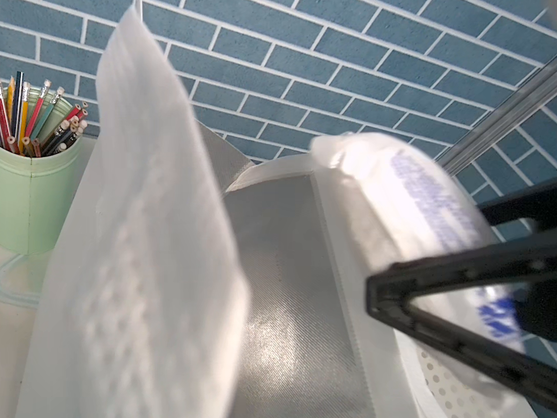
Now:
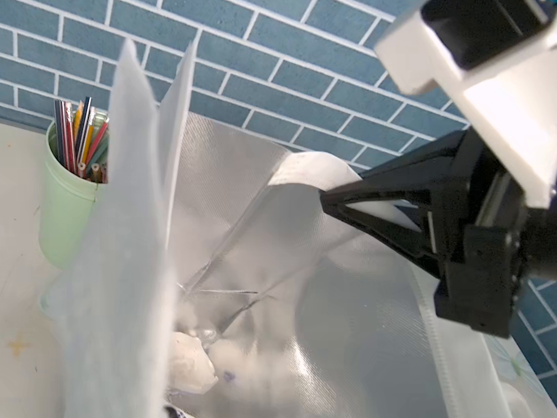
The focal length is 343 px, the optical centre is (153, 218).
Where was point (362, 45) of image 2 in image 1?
[296, 9]
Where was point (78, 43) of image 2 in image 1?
[12, 20]
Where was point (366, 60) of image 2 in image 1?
[301, 23]
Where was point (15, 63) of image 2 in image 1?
out of view
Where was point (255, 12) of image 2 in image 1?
out of view
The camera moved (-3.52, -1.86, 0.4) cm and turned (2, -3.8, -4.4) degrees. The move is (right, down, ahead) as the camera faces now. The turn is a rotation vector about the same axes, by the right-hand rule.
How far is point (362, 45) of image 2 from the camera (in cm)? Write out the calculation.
Match in image 1: (296, 9)
Lens distortion: small, but non-square pixels can throw off triangulation
Depth by eye: about 47.9 cm
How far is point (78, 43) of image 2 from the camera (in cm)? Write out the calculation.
Match in image 1: (12, 20)
Lens distortion: small, but non-square pixels can throw off triangulation
Depth by eye: about 49.4 cm
